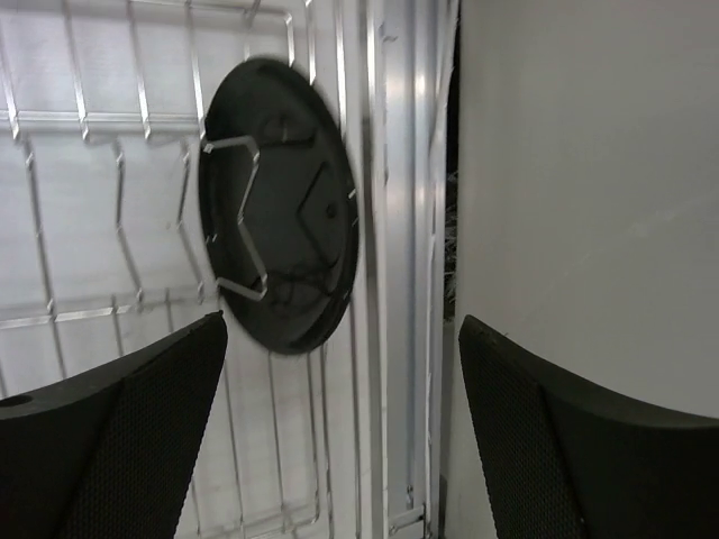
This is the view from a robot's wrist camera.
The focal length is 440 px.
(1) Estimate how far from the lens the point at (182, 297) is.
Solution: 29.4 cm
(2) Estimate how far from the lens the point at (265, 174) is.
Solution: 21.8 cm
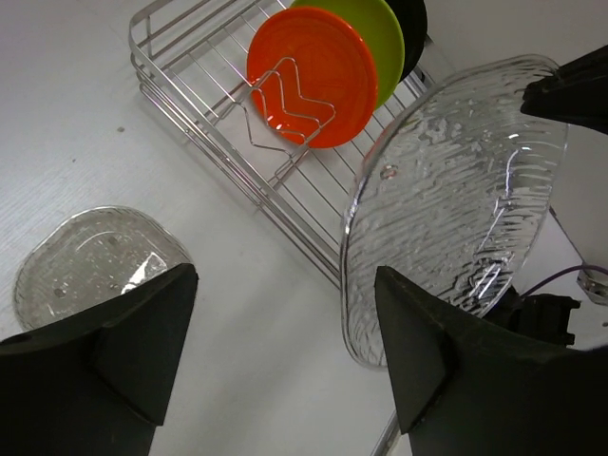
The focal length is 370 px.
(3) Estimate how far from the lens the point at (52, 199) is.
Solution: 34.6 cm
(4) Estimate how far from the lens the point at (144, 109) is.
Solution: 39.6 cm
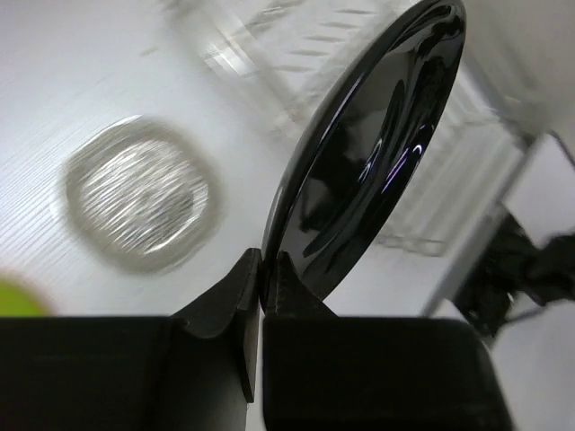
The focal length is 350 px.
(5) Estimate how far from the lens the point at (318, 222) is.
Solution: 16.7 cm
(6) Estimate how far from the lens the point at (344, 58) is.
Solution: 47.7 cm
